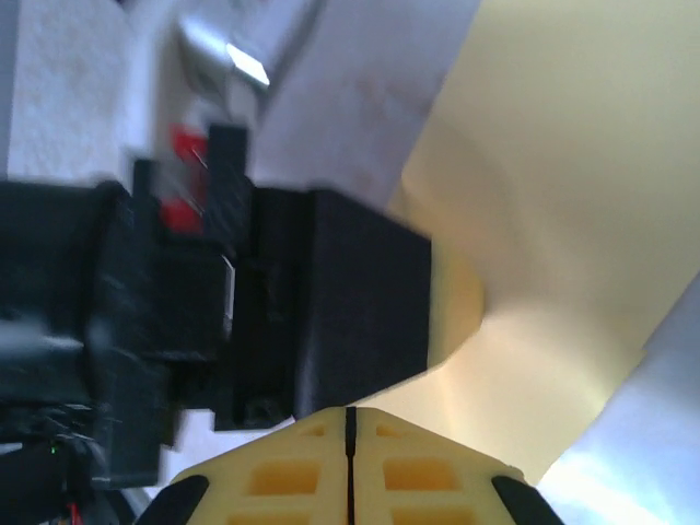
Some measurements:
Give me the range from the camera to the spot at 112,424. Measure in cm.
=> 7.1
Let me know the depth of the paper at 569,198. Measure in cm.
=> 12.9
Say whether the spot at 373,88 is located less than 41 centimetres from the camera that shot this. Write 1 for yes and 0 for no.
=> 1
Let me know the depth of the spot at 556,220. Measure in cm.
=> 13.2
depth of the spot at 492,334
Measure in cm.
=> 14.4
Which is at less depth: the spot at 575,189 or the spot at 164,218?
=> spot at 164,218
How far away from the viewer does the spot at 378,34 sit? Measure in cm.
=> 17.0
